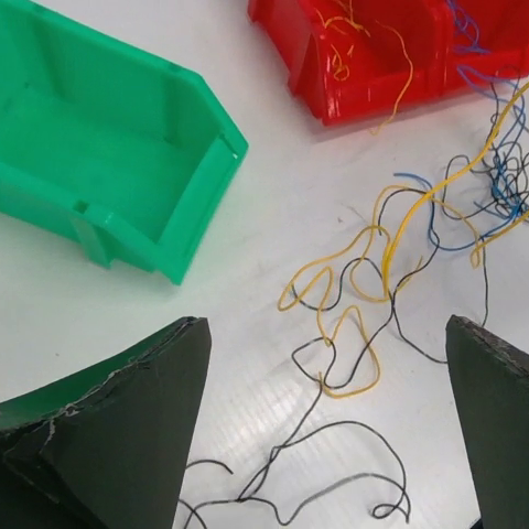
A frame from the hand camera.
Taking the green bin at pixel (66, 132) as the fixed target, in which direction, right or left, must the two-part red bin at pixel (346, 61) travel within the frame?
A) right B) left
B)
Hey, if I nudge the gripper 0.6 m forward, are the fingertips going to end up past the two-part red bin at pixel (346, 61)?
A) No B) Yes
B)
